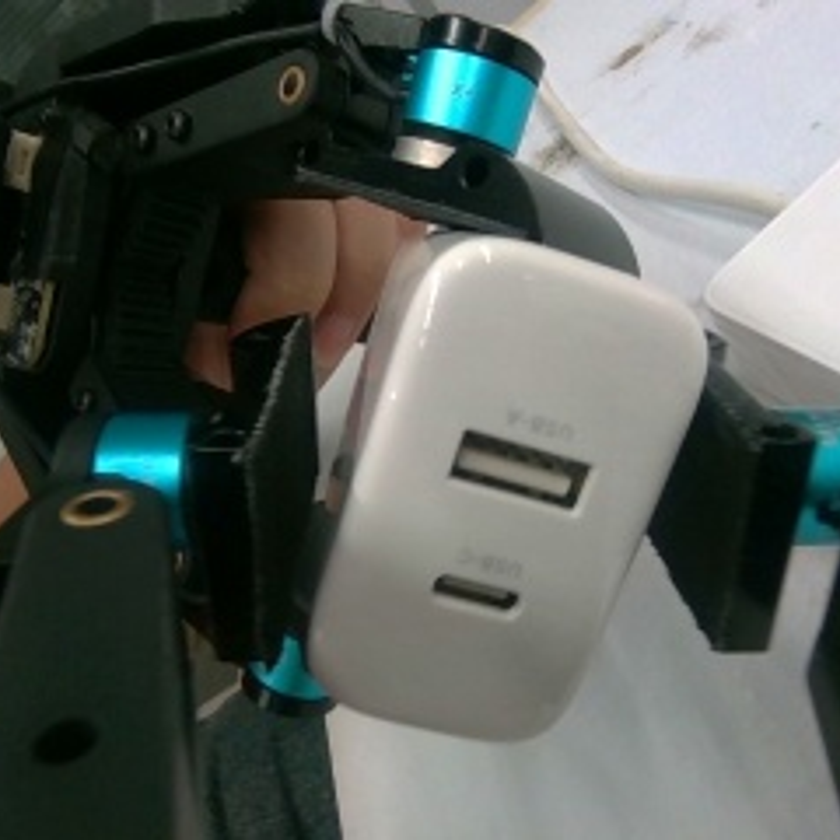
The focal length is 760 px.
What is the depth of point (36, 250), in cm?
14.6
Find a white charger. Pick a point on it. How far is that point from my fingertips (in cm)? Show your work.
Where the fingertips would meet: pixel (468, 477), depth: about 11.2 cm
White charger: pixel (530, 376), depth: about 8.2 cm
Ahead = object depth - fingertip depth = 8.2 - 11.2 = -3.0 cm
Right of the fingertips: about 0.4 cm
Down from the fingertips: about -1.3 cm
Total distance = sqrt(ahead^2 + right^2 + down^2) = sqrt((-3.0)^2 + 0.4^2 + (-1.3)^2) = 3.3 cm
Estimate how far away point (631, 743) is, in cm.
15.9
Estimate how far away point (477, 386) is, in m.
0.082
